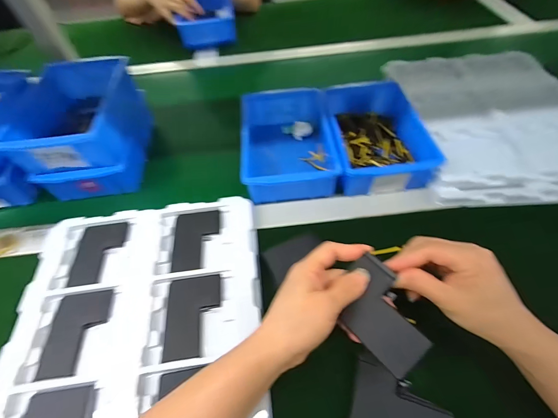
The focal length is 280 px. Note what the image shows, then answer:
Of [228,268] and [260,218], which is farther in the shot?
[260,218]

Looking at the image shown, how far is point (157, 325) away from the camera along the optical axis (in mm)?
322

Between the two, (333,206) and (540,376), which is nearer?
(540,376)

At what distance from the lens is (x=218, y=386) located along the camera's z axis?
0.218 m

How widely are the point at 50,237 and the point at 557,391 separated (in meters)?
0.578

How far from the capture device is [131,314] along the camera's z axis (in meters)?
0.332

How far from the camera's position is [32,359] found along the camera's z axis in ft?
1.018

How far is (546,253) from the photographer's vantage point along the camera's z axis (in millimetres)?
343

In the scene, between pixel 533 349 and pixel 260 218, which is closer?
pixel 533 349

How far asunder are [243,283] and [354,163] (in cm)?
25.7

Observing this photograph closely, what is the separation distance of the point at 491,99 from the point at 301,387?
0.587 metres

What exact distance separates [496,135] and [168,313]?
0.576 meters

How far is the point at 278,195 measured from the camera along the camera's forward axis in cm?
42.9

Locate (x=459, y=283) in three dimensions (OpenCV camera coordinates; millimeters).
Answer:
(152, 63, 240)

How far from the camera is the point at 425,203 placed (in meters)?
0.399

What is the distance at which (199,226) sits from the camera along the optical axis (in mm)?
398

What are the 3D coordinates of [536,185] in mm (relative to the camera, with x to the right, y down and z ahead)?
(367, -34, 405)

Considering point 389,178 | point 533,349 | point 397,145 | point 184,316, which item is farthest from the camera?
point 397,145

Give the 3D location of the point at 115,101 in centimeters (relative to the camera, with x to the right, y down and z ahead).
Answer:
(-23.8, -15.7, 41.4)

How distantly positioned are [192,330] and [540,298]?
471 mm

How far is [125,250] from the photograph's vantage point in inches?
15.15

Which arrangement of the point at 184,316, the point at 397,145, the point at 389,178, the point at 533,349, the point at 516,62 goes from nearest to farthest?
the point at 533,349 → the point at 184,316 → the point at 389,178 → the point at 397,145 → the point at 516,62

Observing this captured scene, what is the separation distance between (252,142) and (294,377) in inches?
15.12
